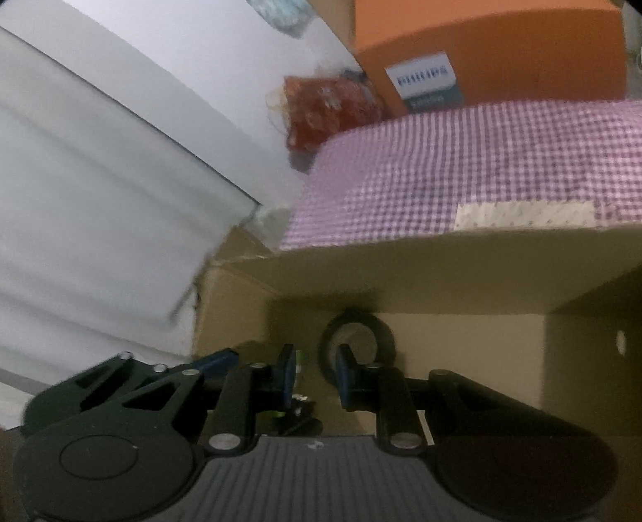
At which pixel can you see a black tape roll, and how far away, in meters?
[382,332], 0.229 meters

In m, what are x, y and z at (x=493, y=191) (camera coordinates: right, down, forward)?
(0.147, -0.060, 0.232)

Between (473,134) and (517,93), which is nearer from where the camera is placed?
(473,134)

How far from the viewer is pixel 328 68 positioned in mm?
1155

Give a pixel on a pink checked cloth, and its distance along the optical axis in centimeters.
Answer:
(443,160), 27.6 centimeters

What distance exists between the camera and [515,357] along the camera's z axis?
0.564ft

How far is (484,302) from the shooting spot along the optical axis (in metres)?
0.17

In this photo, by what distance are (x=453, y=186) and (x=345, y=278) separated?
0.14 metres

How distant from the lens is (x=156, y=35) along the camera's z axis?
592 mm

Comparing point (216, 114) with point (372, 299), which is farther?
point (216, 114)

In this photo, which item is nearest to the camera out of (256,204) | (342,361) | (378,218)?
(342,361)

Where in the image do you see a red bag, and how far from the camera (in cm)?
(323, 105), 82.1 cm

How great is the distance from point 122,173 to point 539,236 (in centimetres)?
111.1

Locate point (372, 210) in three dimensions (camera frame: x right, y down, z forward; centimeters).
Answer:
(5.1, -5.0, 30.3)

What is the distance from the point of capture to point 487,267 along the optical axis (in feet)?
0.45

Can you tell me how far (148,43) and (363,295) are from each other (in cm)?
85.9

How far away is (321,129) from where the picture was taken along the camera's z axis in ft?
2.71

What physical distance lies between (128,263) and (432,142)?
1.01 m

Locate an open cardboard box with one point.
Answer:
(443, 293)

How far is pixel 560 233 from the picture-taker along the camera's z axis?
0.10 m

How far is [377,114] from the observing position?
862 mm
